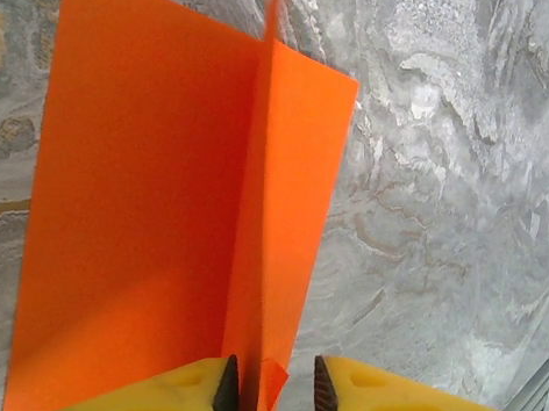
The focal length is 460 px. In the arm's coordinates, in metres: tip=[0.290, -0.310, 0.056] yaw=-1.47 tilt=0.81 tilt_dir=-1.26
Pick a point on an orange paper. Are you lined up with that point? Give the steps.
Orange paper: pixel (195, 134)
Spot straight below the gripper: (166, 312)
Offset right in the image ≈ 0.011 m
Offset up in the image ≈ 0.045 m
Image right, in the arm's axes = (cos(yaw), sin(yaw)) = (cos(-1.47), sin(-1.47)) = (0.101, -0.995)
Image up, in the arm's axes = (-sin(yaw), cos(yaw)) = (0.995, 0.101)
Move = offset right * image right + offset up * image up = 0.011 * (0.101, -0.995) + 0.045 * (0.995, 0.101) = (0.046, -0.006) m
Target = tip + move = (0.290, -0.310) + (0.046, -0.006) = (0.336, -0.316) m
Distance to move = sqrt(0.046^2 + (-0.006)^2) = 0.046 m
Lined up (within 0.02 m)? 0.046 >= 0.02, so no
